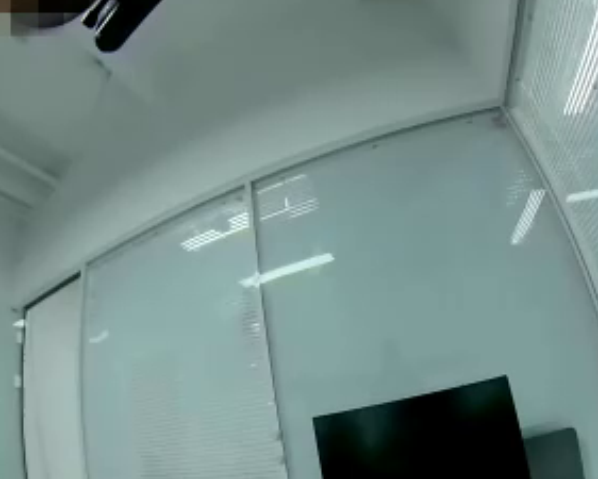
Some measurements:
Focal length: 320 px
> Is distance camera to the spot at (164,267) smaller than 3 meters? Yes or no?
Yes
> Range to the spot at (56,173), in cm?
The spot at (56,173) sits 268.6 centimeters from the camera.
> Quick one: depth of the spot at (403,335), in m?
Along the camera's viewing axis, the spot at (403,335) is 1.058 meters out.
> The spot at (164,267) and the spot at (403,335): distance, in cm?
Measured in 3D, the distance from the spot at (164,267) to the spot at (403,335) is 123.1 centimeters.
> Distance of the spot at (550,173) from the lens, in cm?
The camera sees the spot at (550,173) at a depth of 108.6 centimeters.
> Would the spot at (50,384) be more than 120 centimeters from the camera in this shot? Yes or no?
Yes
